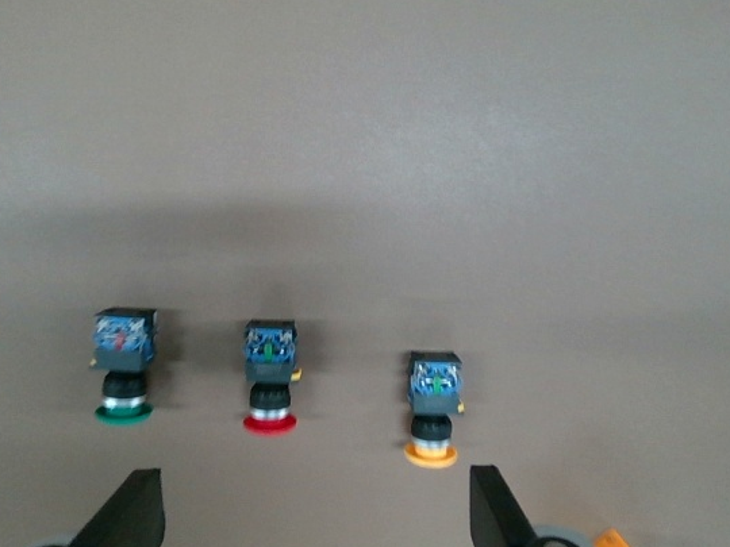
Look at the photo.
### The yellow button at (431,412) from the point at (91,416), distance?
about 25.6 centimetres

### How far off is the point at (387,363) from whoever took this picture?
about 39.1 centimetres

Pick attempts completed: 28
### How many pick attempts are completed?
28 pick attempts

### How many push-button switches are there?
There are three push-button switches.

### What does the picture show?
Some push-button switches with coloured caps lie in a row on a plain grey surface, with dark gripper fingers at the bottom edge.

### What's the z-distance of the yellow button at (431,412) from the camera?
about 36.9 centimetres

